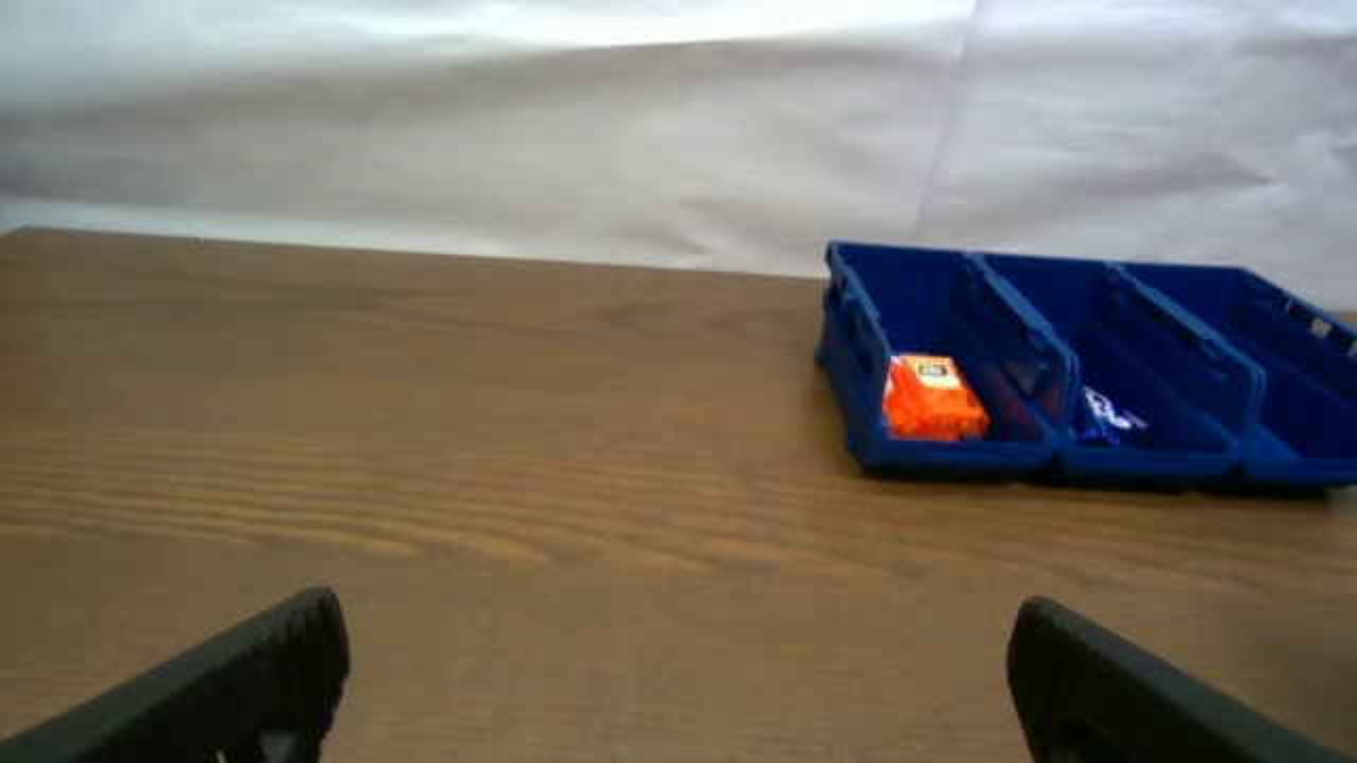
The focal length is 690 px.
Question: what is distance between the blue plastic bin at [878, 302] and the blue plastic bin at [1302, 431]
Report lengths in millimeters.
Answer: about 257mm

